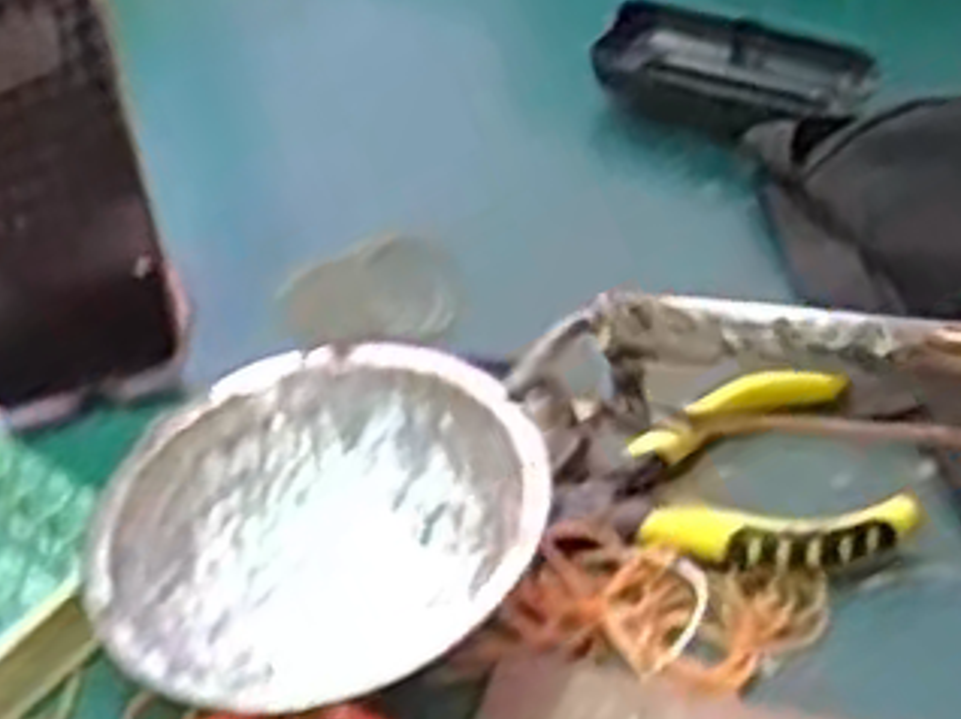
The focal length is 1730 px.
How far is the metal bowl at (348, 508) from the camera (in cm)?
50.4
